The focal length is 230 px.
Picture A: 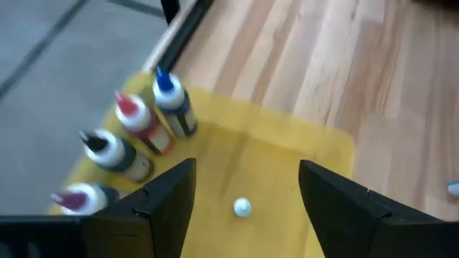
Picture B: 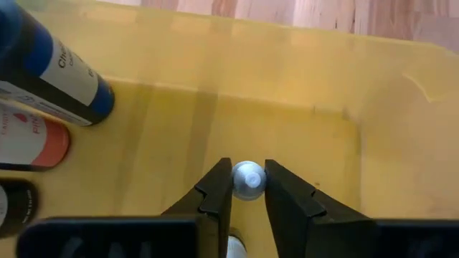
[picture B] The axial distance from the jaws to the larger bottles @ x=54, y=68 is 0.2 in.
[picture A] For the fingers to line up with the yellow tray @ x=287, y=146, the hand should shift 2.4 in right.
